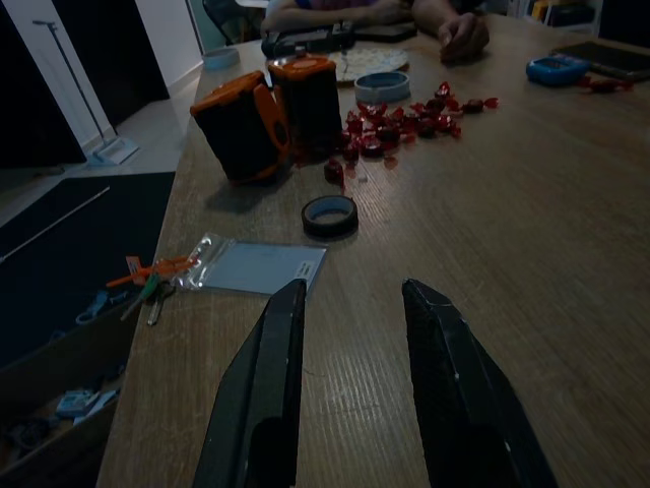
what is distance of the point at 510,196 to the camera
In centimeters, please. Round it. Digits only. 35
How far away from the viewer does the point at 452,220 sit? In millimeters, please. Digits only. 330
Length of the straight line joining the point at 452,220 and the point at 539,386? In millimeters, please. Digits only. 153
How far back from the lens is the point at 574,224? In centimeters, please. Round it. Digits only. 31
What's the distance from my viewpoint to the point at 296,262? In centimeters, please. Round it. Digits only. 31
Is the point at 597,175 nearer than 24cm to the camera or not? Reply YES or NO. NO.
